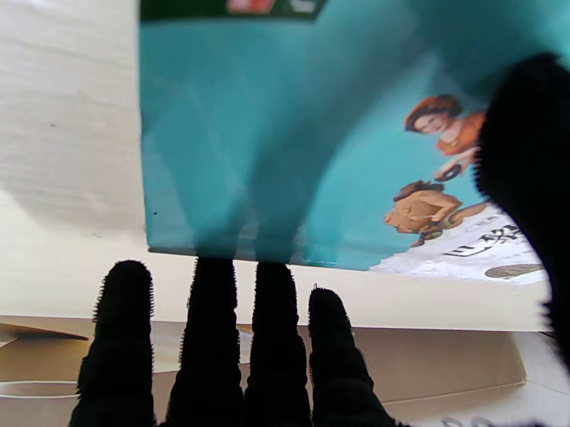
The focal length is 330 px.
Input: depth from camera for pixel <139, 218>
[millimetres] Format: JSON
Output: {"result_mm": 131}
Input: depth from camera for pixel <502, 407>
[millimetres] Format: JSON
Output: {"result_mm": 444}
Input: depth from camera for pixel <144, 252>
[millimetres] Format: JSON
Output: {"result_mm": 173}
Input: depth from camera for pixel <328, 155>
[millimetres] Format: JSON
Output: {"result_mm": 84}
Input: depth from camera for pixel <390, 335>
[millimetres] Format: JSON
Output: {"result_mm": 451}
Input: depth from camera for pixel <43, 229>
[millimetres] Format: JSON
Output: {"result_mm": 145}
